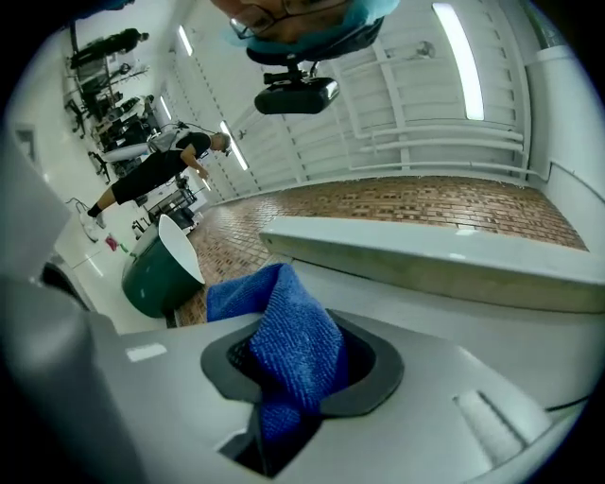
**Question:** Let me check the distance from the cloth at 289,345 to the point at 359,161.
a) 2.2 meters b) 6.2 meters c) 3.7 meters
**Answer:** a)

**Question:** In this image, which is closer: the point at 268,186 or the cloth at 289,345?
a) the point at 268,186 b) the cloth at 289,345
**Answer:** b)

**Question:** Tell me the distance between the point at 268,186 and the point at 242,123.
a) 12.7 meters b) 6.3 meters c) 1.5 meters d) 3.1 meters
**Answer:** c)

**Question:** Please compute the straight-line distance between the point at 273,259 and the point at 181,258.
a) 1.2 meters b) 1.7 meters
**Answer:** a)

